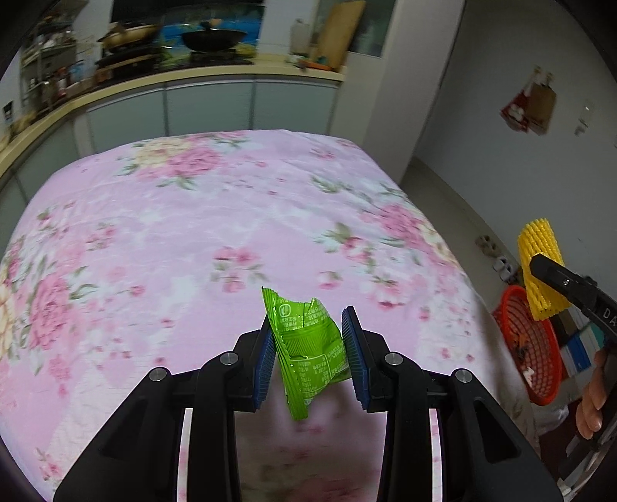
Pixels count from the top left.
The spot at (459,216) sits 171 cm from the camera.
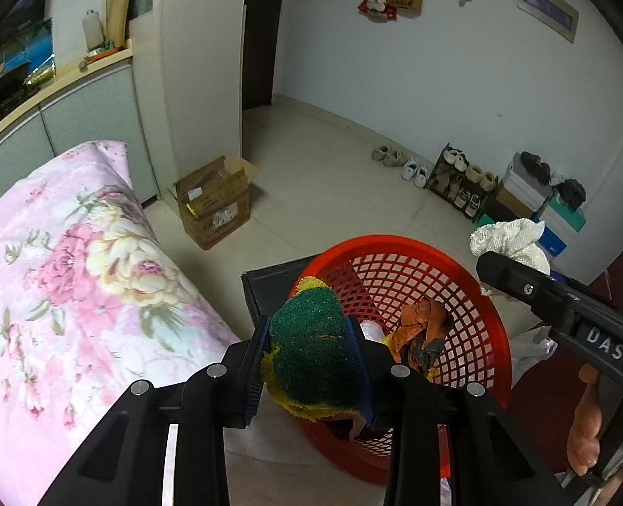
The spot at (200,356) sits 13 cm from the camera.
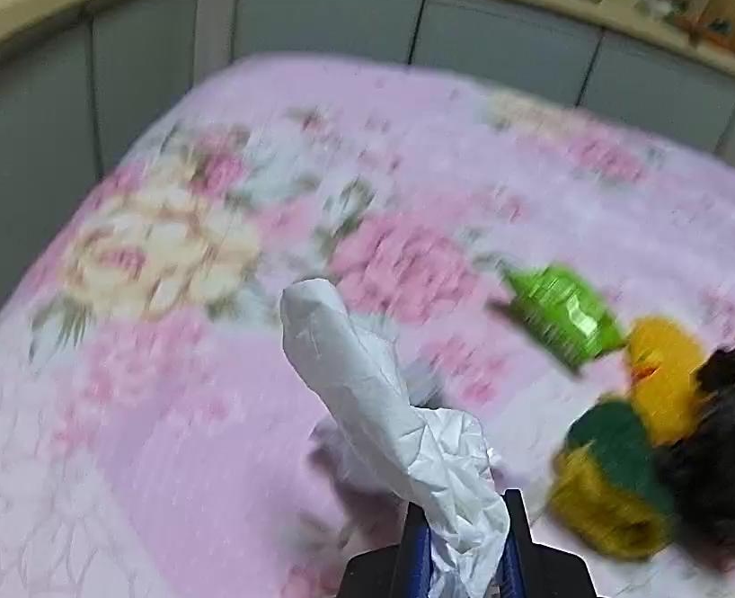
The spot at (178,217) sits 29 cm from the camera.
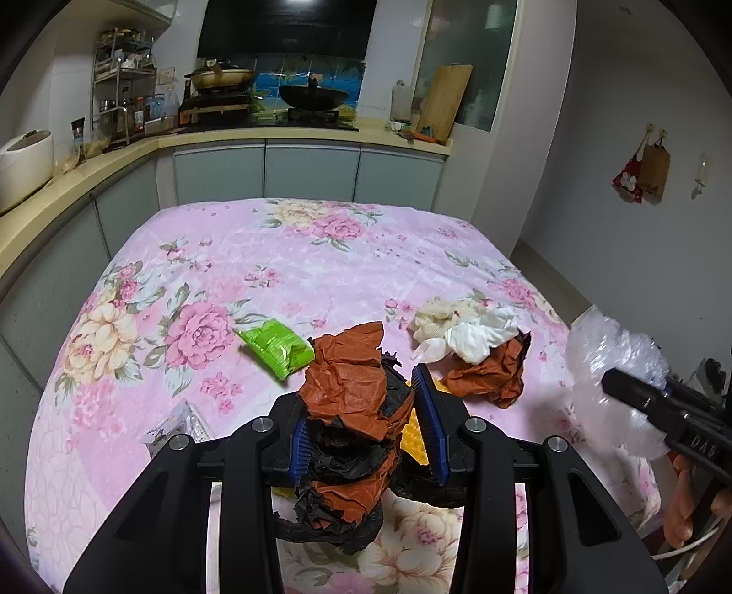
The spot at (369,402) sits 8 cm from the camera.
